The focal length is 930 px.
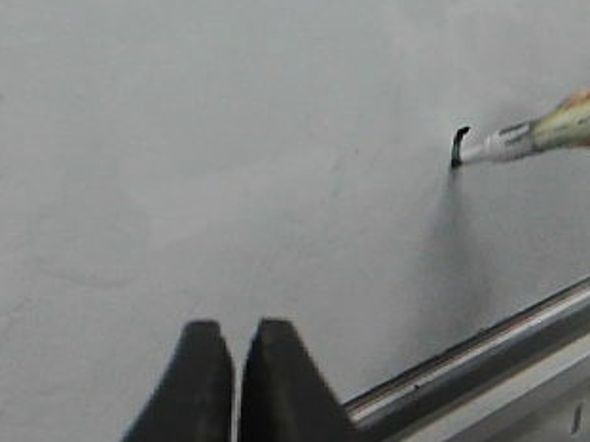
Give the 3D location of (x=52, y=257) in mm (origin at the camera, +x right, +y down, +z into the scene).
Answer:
(-85, 13, 325)

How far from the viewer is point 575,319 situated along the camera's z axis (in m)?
0.573

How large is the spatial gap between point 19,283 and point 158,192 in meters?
0.059

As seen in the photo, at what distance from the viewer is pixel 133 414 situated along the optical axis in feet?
1.239

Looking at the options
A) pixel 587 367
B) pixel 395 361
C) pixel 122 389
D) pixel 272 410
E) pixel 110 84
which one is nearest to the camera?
pixel 272 410

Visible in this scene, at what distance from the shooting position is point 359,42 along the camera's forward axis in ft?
1.237

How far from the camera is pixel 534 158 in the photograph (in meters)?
0.485

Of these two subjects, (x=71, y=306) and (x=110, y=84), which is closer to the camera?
(x=110, y=84)

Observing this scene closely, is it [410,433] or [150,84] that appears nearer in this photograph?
[150,84]

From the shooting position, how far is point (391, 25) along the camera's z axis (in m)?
0.385

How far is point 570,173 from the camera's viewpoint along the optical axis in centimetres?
51.1

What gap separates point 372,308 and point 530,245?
114mm

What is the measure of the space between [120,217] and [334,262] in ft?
0.383

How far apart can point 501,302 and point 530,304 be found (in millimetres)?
27

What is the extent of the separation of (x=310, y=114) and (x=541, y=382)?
0.866 ft

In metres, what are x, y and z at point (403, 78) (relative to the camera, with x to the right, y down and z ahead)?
(0.047, -0.061, 0.401)

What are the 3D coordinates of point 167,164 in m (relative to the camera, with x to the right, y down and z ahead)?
(-0.047, -0.021, 0.340)

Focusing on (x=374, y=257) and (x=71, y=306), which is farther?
(x=374, y=257)

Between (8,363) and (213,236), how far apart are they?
0.089 metres

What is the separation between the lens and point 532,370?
563mm

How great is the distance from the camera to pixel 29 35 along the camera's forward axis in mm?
287

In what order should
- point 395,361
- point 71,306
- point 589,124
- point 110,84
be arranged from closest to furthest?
point 110,84 < point 71,306 < point 589,124 < point 395,361

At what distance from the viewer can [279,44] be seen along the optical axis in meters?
0.352
